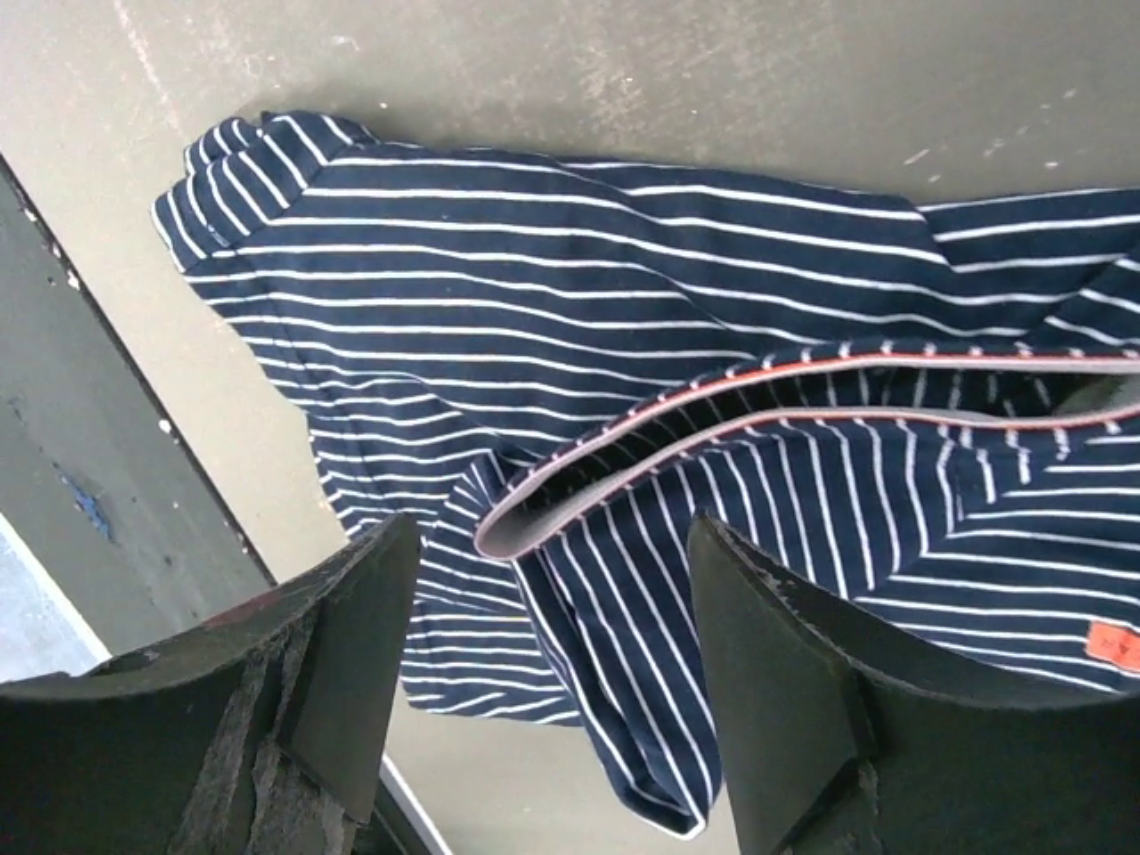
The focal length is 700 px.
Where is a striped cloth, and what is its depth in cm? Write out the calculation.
Pixel: (544, 357)
Edges: (613, 786), (672, 167)
Size in pixels = sqrt((672 - 613)^2 + (786 - 167)^2) = 622 px
Real size: about 14.4 cm
Depth = focal length * real size / size in pixels = 700 * 14.4 / 622 = 16.2 cm
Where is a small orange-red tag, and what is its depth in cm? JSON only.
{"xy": [1114, 645], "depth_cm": 15.3}
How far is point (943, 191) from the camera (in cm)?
13.6
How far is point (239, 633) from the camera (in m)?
0.083
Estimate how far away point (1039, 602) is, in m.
0.158
